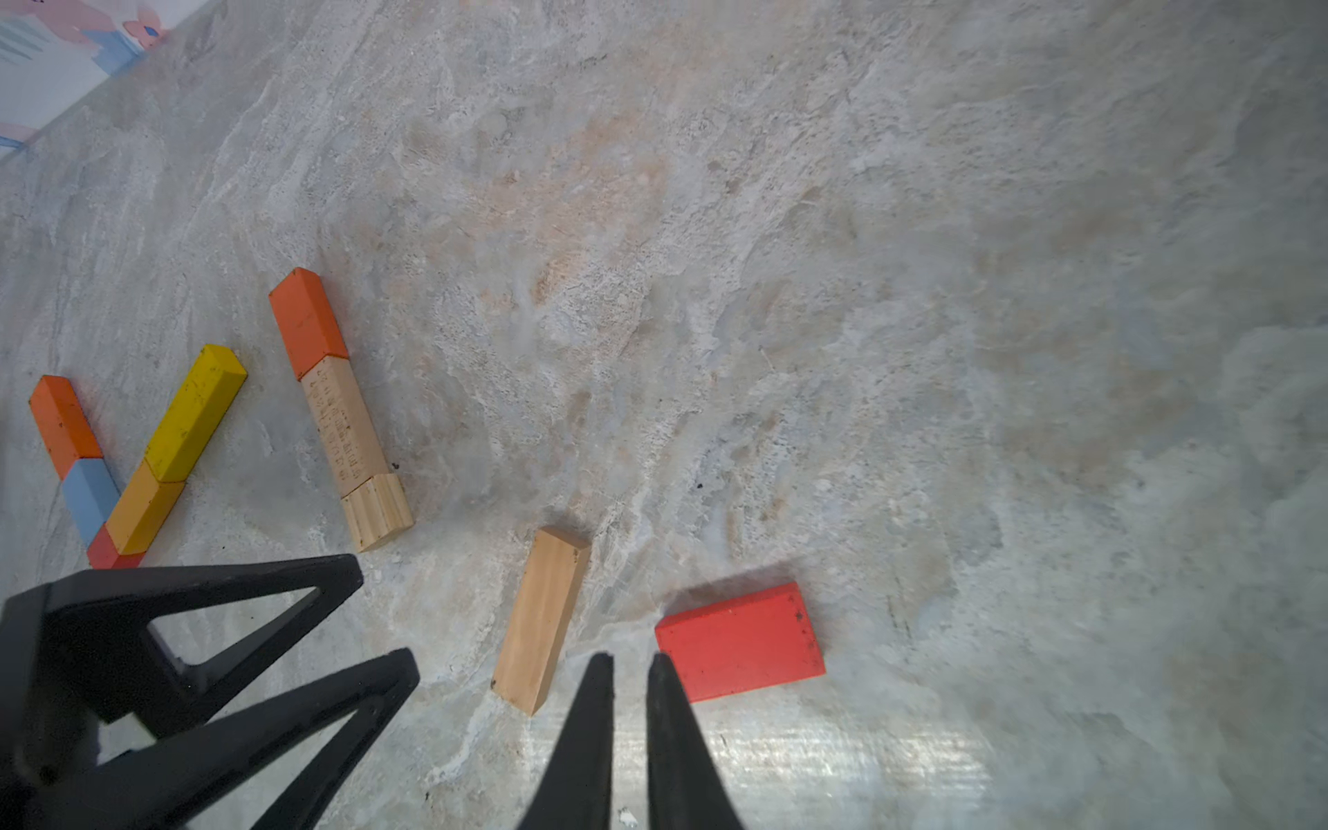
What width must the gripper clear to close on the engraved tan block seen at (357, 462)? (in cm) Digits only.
2.9
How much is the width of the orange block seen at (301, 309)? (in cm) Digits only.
3.3
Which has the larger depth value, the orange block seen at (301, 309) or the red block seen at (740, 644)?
orange block
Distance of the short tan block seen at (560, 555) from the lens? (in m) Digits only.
0.215
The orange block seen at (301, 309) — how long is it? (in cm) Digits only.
5.8
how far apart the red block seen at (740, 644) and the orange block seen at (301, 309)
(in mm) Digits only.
296
